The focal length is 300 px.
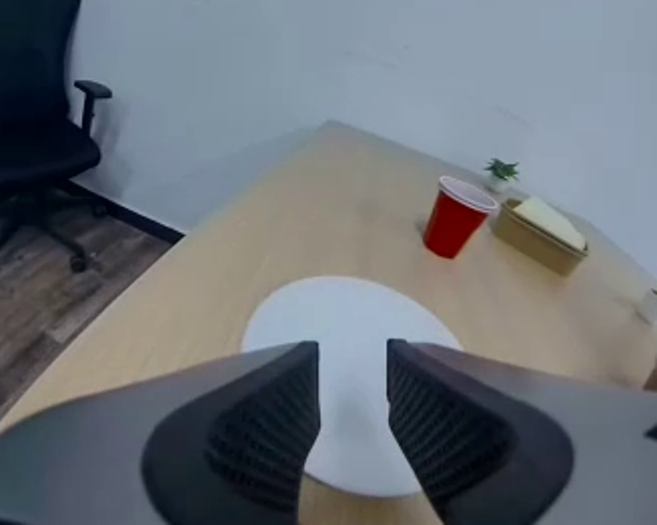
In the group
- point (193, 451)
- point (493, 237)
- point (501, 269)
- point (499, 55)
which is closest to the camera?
point (193, 451)

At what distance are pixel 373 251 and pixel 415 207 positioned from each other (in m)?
0.183

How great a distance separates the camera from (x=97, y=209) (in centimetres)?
124.1

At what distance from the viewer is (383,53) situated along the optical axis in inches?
29.92

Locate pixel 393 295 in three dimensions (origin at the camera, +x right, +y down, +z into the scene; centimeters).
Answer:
(5.1, 2.7, 24.0)

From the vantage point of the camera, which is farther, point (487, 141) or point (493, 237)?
point (487, 141)

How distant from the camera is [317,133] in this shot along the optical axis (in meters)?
0.651

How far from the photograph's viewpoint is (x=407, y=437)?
3.93 inches

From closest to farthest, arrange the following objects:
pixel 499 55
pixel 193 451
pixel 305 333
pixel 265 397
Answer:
pixel 193 451
pixel 265 397
pixel 305 333
pixel 499 55

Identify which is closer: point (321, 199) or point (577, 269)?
point (321, 199)

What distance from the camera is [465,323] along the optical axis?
259 millimetres

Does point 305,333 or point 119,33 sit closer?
point 305,333

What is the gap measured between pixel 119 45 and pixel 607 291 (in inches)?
64.03

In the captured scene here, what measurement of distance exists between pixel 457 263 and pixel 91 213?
160.7 centimetres

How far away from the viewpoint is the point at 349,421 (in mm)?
159

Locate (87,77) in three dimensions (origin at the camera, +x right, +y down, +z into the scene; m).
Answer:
(-1.039, -0.710, 0.933)

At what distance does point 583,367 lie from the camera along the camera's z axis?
0.798 ft

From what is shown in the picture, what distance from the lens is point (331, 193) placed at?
396mm

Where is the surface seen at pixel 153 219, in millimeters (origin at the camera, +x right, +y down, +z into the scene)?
(-790, -167, 1264)

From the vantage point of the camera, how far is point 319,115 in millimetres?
899

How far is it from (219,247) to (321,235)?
104 millimetres

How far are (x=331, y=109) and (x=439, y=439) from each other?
96.6cm
